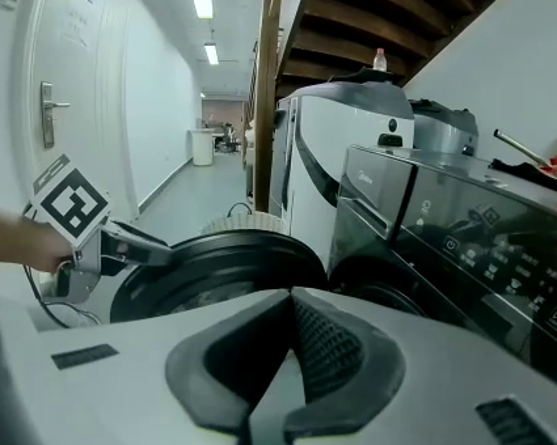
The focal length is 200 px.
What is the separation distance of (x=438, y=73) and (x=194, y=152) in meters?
3.898

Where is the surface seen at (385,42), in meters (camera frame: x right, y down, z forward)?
(0.799, -1.331, 0.984)

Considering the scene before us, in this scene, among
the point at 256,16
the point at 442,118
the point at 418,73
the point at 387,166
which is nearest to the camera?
the point at 387,166

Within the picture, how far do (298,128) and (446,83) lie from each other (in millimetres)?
1426

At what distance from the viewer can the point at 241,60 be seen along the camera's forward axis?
10.215ft

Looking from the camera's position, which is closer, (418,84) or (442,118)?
(442,118)

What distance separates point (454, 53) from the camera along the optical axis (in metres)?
0.827

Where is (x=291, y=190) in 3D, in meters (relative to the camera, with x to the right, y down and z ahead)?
(0.060, -0.148, 0.905)

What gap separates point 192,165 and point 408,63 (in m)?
3.914

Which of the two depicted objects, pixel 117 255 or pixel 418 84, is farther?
pixel 418 84

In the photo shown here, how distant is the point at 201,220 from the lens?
183.0 cm

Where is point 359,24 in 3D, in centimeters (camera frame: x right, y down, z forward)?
(52.5, -129.9, 84.8)

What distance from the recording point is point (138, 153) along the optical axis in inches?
72.01

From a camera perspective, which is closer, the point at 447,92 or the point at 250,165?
the point at 447,92

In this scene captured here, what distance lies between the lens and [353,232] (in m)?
0.392

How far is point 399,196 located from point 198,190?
8.568 ft

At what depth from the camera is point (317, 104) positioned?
2.142ft

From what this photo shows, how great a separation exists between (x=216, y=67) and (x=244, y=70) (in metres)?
0.558

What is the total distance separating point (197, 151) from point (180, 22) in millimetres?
2259

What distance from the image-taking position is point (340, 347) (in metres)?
0.077

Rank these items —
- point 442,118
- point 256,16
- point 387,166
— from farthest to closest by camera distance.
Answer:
1. point 256,16
2. point 442,118
3. point 387,166

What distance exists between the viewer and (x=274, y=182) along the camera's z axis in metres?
1.119

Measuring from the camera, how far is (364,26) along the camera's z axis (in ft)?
2.821
